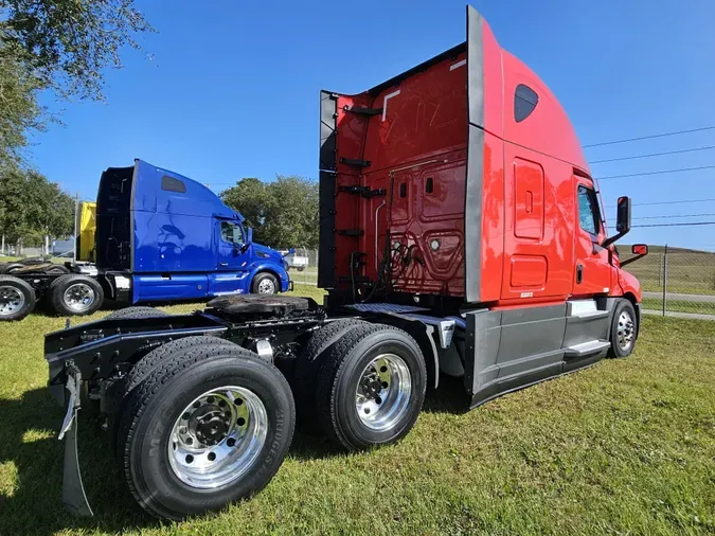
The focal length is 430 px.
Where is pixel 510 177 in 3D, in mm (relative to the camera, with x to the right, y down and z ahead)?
(1515, -899, 4309)

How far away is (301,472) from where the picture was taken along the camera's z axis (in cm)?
299

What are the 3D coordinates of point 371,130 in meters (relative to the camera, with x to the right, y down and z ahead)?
(0.18, -1.75, 5.54)

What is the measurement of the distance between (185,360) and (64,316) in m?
8.28

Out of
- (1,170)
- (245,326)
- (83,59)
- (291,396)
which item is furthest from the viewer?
(1,170)

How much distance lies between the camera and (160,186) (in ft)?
32.8

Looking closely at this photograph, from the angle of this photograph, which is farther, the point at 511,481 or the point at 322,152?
the point at 322,152

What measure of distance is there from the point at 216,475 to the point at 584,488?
236 cm

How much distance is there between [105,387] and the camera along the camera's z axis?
8.95ft

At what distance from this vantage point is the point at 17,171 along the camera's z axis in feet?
49.5

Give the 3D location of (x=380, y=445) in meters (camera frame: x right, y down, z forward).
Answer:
(0.18, 1.39, 3.40)

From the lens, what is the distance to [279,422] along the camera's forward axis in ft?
9.14

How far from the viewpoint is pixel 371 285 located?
18.0ft

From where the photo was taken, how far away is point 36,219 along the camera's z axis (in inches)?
1506

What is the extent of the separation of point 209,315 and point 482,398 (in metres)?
2.75

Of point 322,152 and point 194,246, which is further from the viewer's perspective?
point 194,246

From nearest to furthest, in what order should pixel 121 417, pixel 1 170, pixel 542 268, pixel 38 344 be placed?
pixel 121 417, pixel 542 268, pixel 38 344, pixel 1 170

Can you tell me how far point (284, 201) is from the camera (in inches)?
1790

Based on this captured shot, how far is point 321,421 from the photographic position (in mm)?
3188

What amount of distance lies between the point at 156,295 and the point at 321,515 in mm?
9029

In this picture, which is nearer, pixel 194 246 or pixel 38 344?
pixel 38 344

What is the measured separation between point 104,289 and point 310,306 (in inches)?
283

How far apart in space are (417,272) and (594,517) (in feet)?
9.27
